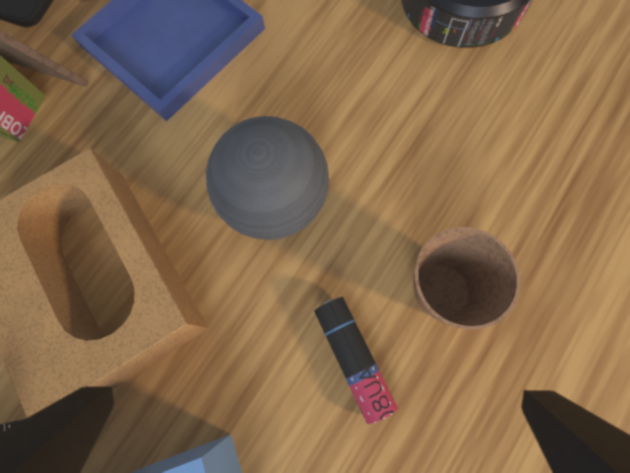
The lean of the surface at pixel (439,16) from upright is 0 degrees.
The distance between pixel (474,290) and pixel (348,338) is 0.08 m.
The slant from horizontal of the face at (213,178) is 53 degrees.
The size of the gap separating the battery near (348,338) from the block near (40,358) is 0.06 m.
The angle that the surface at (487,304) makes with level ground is 80 degrees.
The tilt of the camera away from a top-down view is 15 degrees.
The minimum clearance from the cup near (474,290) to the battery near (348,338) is 0.03 m.
